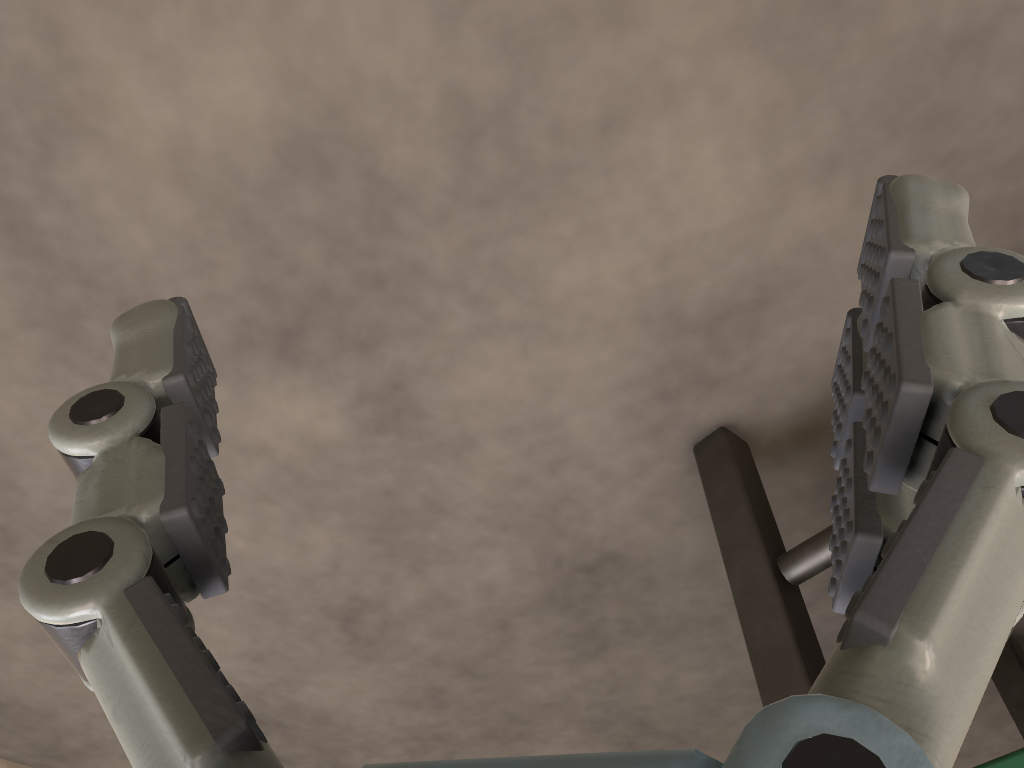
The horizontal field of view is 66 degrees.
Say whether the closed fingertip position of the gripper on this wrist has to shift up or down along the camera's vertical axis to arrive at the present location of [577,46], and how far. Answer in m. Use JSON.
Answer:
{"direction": "up", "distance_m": 0.372}

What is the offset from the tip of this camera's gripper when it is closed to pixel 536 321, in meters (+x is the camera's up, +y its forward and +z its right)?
(0.077, 0.992, 0.034)

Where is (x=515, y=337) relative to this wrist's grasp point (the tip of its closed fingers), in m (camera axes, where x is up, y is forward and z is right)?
(0.055, 1.010, 0.003)

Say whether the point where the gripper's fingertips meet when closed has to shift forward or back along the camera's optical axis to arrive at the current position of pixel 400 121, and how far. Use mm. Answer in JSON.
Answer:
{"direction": "forward", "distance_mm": 806}

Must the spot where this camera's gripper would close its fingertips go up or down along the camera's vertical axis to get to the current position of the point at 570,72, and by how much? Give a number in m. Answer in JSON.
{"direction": "up", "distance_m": 0.349}

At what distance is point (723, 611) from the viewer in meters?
1.588

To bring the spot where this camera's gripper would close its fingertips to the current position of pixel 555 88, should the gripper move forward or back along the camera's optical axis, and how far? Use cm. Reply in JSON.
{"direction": "forward", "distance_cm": 78.3}

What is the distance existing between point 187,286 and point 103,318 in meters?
0.143

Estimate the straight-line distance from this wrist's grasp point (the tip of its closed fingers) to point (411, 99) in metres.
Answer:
0.862

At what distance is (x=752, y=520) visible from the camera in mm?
1110

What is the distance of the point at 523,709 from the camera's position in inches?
71.66

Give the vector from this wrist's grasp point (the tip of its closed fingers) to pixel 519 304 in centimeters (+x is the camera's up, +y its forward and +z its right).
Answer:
(10.0, 97.4, 0.9)

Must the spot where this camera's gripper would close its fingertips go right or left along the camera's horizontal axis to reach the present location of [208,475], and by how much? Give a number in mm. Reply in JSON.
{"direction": "left", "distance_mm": 47}

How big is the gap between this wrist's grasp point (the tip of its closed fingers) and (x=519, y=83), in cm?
85.0

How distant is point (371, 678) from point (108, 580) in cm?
177.2

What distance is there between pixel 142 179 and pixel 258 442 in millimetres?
458

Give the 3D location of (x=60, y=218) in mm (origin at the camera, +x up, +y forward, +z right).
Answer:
(215, 1026, -588)

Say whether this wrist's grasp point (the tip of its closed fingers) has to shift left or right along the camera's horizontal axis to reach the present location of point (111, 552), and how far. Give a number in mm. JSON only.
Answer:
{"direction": "left", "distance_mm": 50}

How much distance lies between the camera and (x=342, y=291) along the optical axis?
3.614 feet

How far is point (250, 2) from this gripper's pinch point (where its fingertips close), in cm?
87.6
